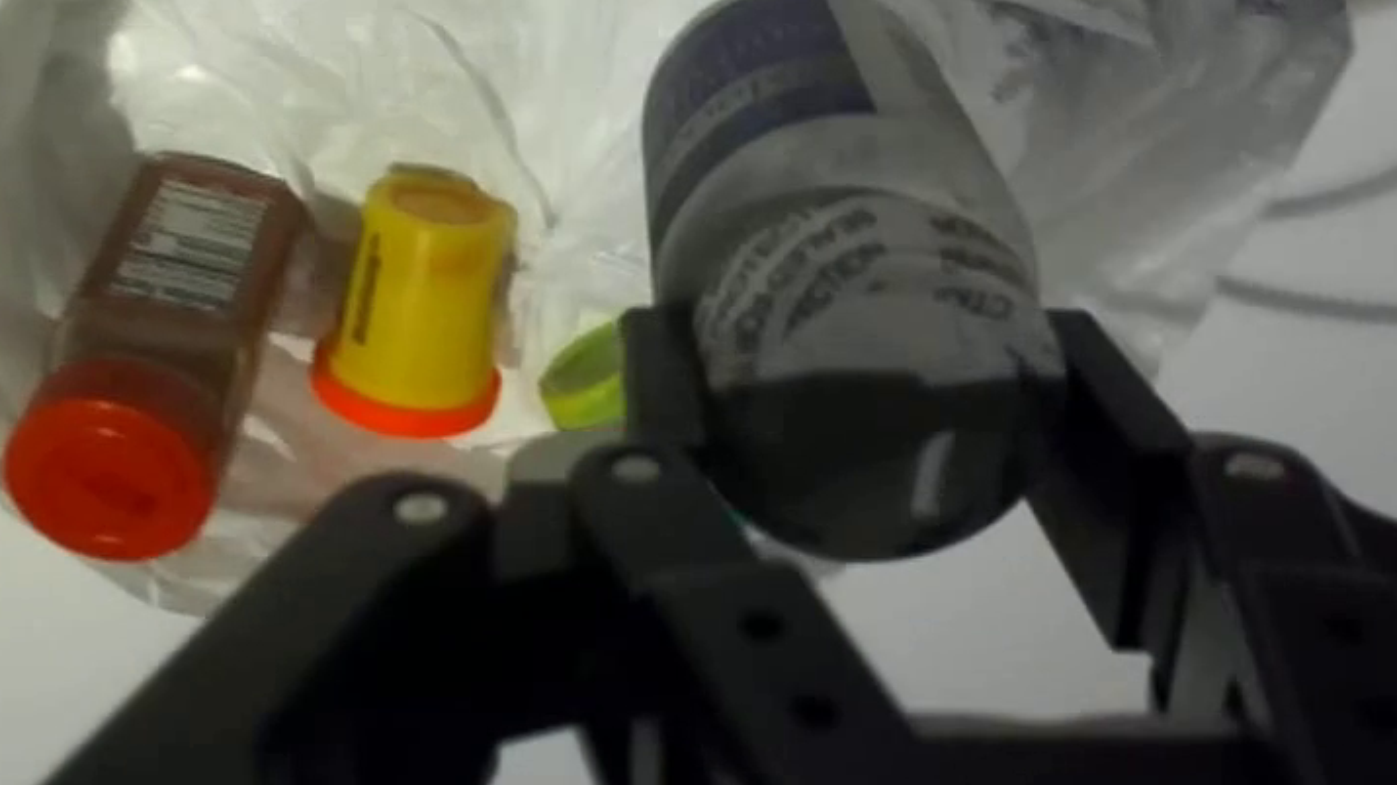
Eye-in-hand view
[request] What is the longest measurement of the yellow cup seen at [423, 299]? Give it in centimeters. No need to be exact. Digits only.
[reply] 7
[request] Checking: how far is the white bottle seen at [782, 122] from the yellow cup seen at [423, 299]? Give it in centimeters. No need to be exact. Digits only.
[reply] 21
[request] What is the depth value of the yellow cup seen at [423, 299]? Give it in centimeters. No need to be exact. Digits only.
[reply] 36
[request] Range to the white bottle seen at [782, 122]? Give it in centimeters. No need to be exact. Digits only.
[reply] 17
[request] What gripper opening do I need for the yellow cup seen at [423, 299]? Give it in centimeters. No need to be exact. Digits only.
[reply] 4
